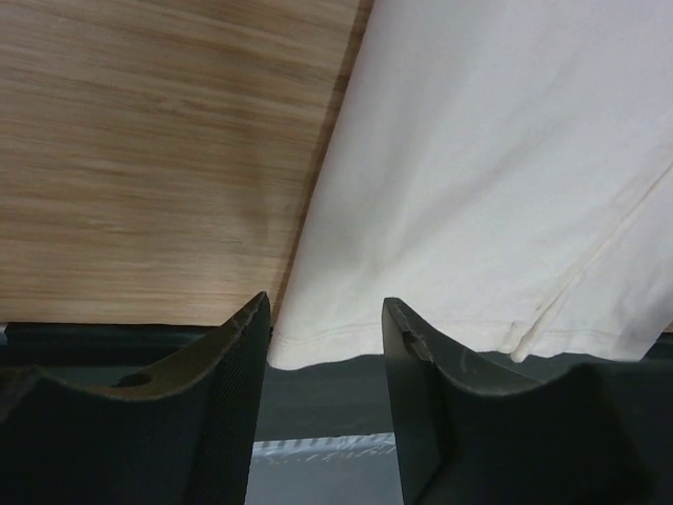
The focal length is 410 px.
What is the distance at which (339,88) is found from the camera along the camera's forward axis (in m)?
0.119

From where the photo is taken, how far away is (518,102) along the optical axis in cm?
13.4

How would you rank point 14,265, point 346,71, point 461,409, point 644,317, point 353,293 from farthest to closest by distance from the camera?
1. point 644,317
2. point 353,293
3. point 14,265
4. point 346,71
5. point 461,409

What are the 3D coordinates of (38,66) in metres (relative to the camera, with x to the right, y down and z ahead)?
(-0.073, -0.046, 0.100)

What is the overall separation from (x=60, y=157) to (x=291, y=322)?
10.2cm

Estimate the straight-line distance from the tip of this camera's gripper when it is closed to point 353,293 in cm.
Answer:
3.2

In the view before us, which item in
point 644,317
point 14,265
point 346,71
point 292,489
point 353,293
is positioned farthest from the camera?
point 292,489

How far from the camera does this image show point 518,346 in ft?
0.765

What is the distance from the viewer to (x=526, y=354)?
0.770ft

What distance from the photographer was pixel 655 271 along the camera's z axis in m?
0.223

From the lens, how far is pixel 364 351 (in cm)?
20.7

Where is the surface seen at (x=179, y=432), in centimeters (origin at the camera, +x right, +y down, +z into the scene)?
(-2.3, 2.6, 6.1)

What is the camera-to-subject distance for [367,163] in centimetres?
13.8

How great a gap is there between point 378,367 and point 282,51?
0.167 meters

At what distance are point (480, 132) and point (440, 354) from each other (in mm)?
83

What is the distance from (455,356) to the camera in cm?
9.0

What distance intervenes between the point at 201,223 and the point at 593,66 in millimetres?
138

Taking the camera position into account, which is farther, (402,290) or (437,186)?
(402,290)

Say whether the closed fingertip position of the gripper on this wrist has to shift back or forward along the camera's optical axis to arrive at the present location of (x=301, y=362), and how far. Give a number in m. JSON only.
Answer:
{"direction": "forward", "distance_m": 0.045}

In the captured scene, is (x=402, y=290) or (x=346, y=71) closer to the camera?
(x=346, y=71)

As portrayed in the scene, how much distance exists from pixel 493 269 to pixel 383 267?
56 millimetres

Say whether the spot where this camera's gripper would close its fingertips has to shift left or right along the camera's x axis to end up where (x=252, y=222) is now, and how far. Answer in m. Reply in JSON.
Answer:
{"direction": "left", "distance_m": 0.026}

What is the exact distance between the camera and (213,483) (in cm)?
7.9

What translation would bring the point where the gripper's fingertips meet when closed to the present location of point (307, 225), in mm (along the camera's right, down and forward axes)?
(-7, -29, 0)

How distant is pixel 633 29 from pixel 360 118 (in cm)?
8.8

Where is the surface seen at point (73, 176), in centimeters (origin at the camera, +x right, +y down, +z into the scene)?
(-7.8, -2.3, 12.0)

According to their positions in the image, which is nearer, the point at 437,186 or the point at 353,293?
the point at 437,186
